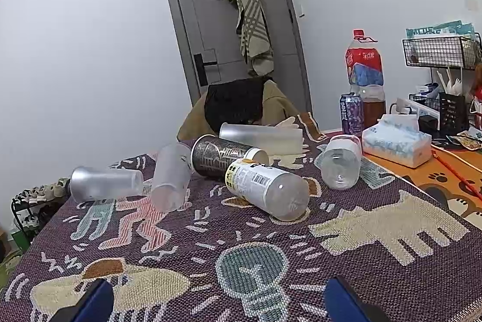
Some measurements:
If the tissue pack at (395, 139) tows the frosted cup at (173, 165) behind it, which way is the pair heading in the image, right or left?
Right

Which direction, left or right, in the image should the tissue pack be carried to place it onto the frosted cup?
Left

